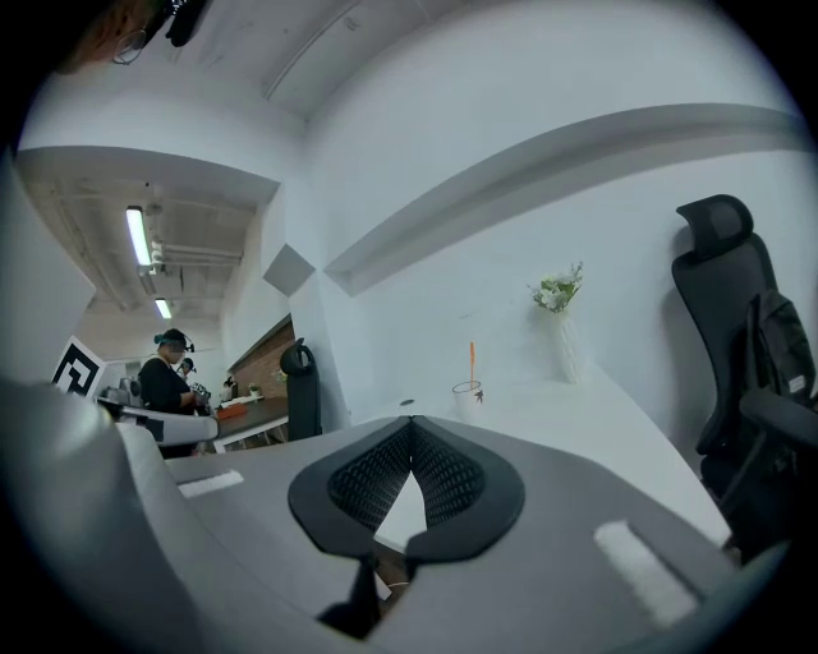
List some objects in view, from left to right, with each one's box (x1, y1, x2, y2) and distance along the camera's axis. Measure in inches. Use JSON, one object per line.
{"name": "black office chair", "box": [280, 338, 322, 441], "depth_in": 30.7}
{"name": "white cup", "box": [452, 381, 483, 425], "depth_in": 17.5}
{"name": "white flower bouquet", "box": [529, 262, 583, 314], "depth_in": 16.6}
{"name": "white vase", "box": [553, 312, 588, 384], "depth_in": 16.9}

